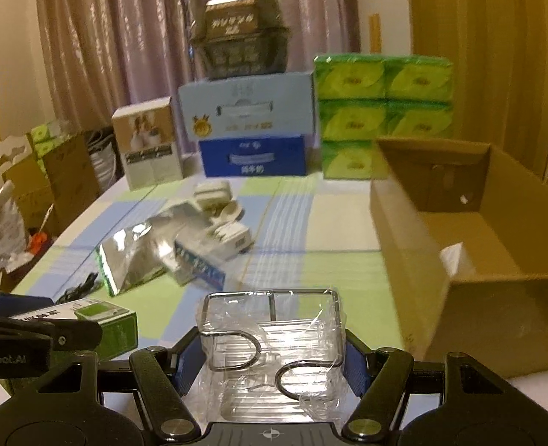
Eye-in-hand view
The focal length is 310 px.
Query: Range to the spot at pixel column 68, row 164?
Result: I'd say 1157mm.
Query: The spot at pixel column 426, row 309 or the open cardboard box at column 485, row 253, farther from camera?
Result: The more distant is the open cardboard box at column 485, row 253.
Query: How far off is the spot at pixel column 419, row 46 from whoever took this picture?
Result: Depth: 635mm.
